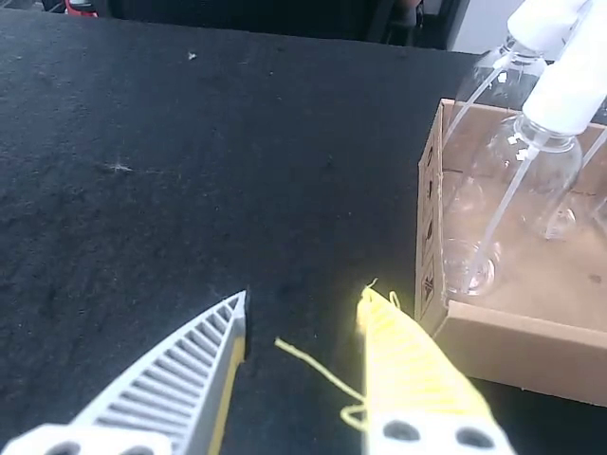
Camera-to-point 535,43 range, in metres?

0.187

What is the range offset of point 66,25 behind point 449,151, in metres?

0.134

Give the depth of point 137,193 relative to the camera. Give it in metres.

0.270

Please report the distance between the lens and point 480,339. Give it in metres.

0.169

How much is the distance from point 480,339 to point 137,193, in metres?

0.207

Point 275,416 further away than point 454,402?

Yes

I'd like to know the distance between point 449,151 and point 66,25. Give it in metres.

0.362

